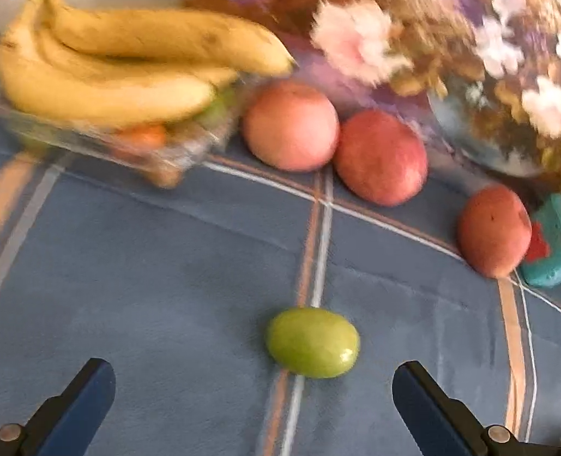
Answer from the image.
Which is more close to camera, the spot at x=244, y=431 or the spot at x=321, y=301? Reply in plain English.

Out of the spot at x=244, y=431 and the spot at x=321, y=301, closest to the camera is the spot at x=244, y=431.

I'm wondering how far the spot at x=17, y=124 is from the spot at x=244, y=431. Reply in plain English.

The vector from the spot at x=244, y=431 to the spot at x=17, y=124 has a length of 24.5 cm.

If I'm looking through this camera, how far away is the spot at x=20, y=38? Reply in plain English.

From the viewpoint of this photo, the spot at x=20, y=38 is 15.1 cm away.

How far back from the lens is the spot at x=59, y=260? Reply in plain English.

In this image, the depth of the spot at x=59, y=260 is roughly 17.0 cm.

Depth of the spot at x=17, y=124 from the viewer? Reply in plain English.

The distance between the lens and the spot at x=17, y=124 is 17.1 cm.

Along the viewing direction, how far away is the spot at x=319, y=103? Reply in plain English.

In this image, the depth of the spot at x=319, y=103 is roughly 23.0 cm.

Checking: how far is the spot at x=365, y=41 from my camera right now? Reply in plain English.

From the lens, the spot at x=365, y=41 is about 23.7 cm away.

